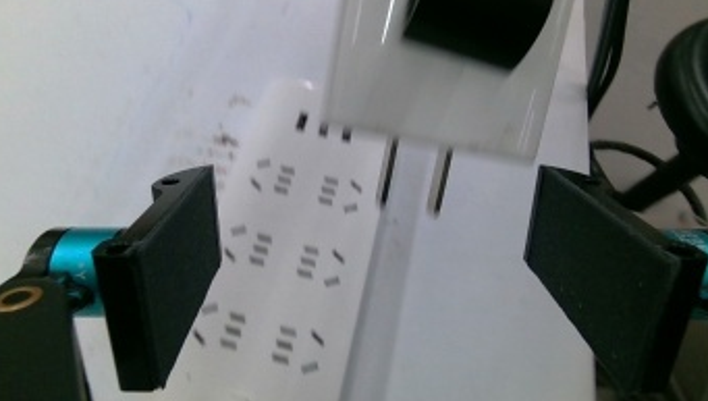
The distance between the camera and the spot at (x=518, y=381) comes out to 0.243m.
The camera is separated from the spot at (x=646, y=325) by 0.075m.
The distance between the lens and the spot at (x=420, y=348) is 0.245m.
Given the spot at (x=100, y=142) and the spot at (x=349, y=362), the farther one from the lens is the spot at (x=100, y=142).
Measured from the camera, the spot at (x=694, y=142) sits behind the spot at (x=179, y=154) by 0.316m.
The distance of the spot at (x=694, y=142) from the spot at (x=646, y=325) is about 0.662m.
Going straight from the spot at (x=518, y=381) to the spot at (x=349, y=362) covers 0.089m.
